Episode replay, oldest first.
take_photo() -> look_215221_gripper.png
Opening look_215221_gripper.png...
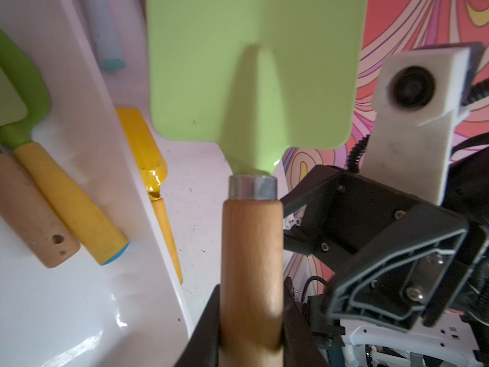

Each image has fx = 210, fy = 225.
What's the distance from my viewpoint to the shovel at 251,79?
Roughly 7.2 centimetres from the viewpoint.

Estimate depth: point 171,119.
Maybe 7.4 centimetres.

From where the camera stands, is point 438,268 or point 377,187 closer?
Point 438,268 is in front.

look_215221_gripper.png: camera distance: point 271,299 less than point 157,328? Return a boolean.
true

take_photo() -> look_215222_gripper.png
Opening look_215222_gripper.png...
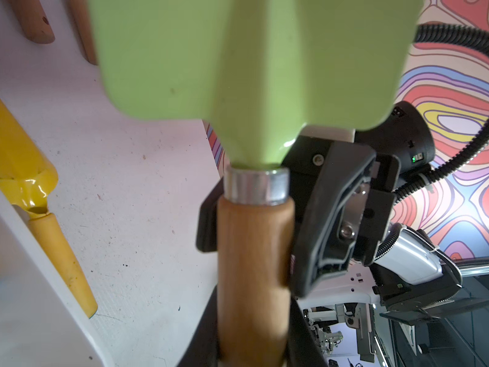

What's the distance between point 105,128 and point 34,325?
21.9 centimetres or so.

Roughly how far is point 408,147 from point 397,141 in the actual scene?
Roughly 1.0 centimetres in a straight line.

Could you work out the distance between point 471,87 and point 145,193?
Around 82.0 centimetres.

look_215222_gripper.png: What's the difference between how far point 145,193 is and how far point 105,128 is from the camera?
It's 4.9 centimetres farther away.

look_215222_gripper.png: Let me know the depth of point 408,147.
Looks like 17.2 centimetres.

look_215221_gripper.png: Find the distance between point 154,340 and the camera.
Around 20.0 centimetres.

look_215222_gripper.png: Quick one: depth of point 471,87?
Roughly 52.5 centimetres from the viewpoint.

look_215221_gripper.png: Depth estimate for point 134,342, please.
Looks like 20.4 centimetres.

